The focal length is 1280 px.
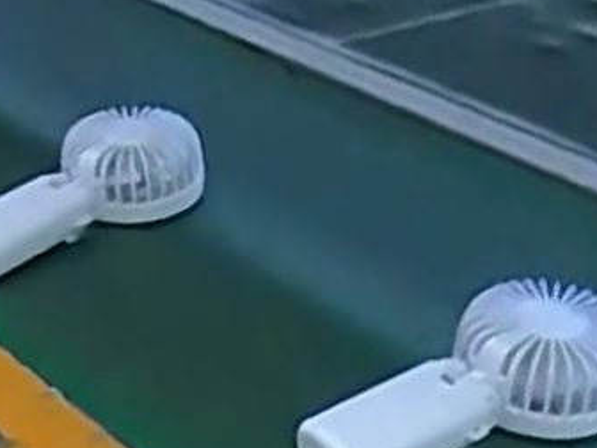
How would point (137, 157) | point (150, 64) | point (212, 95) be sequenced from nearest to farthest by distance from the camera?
point (137, 157) < point (212, 95) < point (150, 64)

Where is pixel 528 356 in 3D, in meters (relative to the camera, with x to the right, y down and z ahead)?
(0.109, 0.063, 0.613)

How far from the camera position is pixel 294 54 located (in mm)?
982

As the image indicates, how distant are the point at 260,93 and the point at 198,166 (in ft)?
0.617

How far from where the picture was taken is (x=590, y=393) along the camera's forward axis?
610 millimetres

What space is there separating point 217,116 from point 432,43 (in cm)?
18.9

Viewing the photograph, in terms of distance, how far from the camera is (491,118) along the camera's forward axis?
0.909m

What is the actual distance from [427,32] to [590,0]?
8.40 inches

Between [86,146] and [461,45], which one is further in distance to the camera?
[461,45]

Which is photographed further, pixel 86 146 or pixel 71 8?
pixel 71 8

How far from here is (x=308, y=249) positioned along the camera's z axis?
0.809 meters

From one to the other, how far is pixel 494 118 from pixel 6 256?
1.233ft

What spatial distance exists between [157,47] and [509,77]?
28.5cm

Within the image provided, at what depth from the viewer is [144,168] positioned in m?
0.765

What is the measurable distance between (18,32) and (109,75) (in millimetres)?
100

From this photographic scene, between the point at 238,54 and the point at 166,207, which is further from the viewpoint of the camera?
the point at 238,54

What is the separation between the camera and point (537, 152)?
0.881 metres

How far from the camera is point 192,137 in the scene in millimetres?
785

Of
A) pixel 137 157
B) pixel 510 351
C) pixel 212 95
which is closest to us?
pixel 510 351

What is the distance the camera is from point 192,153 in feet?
2.571

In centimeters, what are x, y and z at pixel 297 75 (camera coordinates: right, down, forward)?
(-0.1, -11.1, 97.2)

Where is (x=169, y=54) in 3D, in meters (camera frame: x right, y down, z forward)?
(-0.105, -0.138, 1.049)

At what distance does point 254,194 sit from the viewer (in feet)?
2.770
